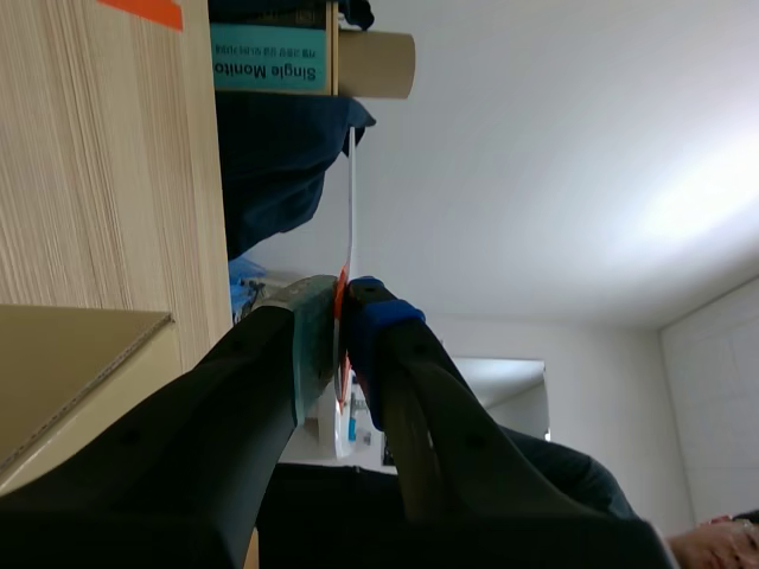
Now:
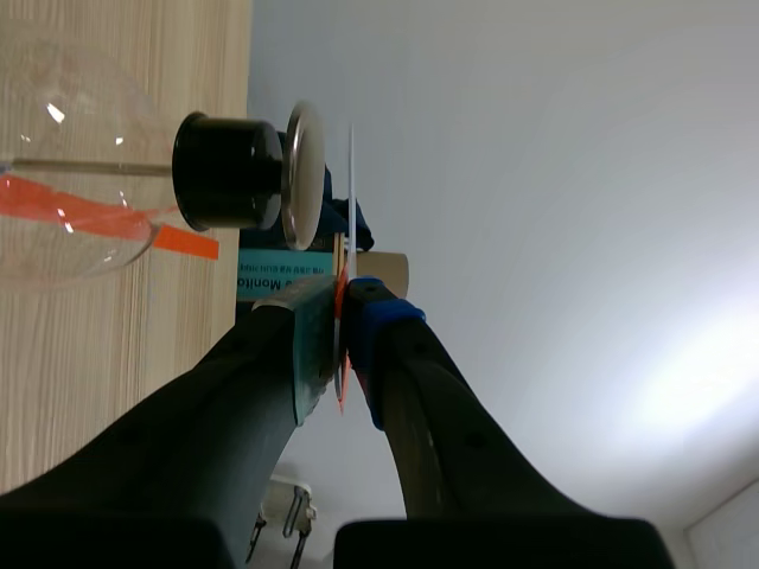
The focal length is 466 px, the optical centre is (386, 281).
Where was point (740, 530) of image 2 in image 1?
[712, 328]
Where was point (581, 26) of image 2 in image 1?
out of view
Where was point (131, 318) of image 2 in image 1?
[75, 93]
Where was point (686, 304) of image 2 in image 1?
[721, 105]
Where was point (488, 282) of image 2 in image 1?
[502, 79]
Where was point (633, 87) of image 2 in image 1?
out of view
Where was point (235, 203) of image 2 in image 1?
moved
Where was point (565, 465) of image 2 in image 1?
[561, 273]
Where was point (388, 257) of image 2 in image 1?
[391, 40]
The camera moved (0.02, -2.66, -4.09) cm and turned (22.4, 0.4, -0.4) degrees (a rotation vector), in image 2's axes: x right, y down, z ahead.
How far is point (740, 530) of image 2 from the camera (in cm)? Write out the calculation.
In image 1: (712, 328)
Lens distortion: small
With the camera's turn undone = (712, 328) rotated by (-22.4, -0.4, 0.4) degrees = (748, 532)
Parallax in x = 748 - 740 = 8 px, too small to triangulate
Depth by eye ≈ 187.4 cm
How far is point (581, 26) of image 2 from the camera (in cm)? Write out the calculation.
In image 1: out of view, so can't triangulate
Depth by eye ≈ 85.0 cm
